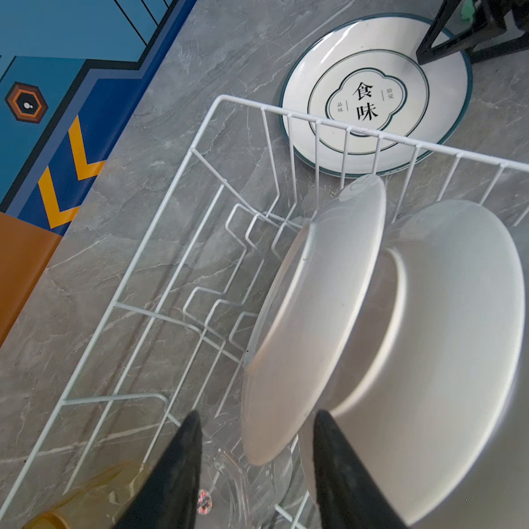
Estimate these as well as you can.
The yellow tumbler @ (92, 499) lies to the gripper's left.
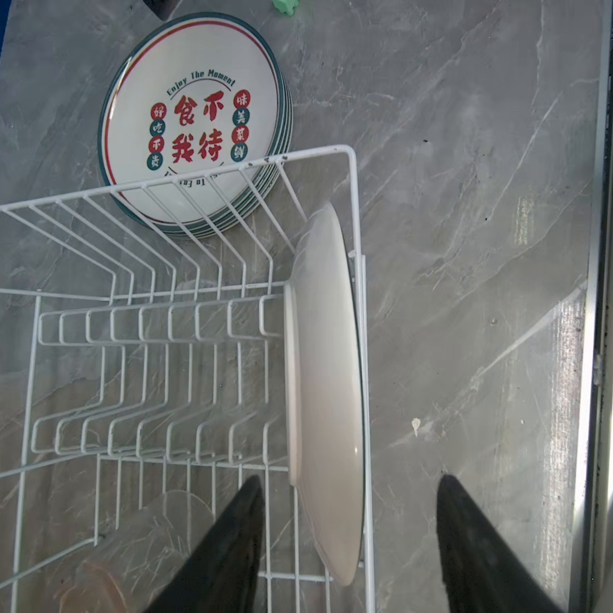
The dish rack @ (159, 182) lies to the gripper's left.
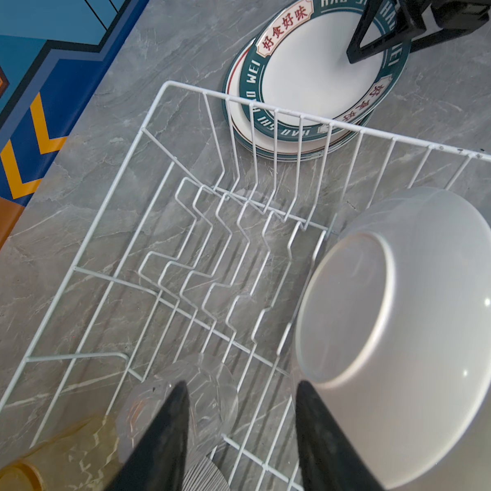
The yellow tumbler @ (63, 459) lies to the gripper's left.
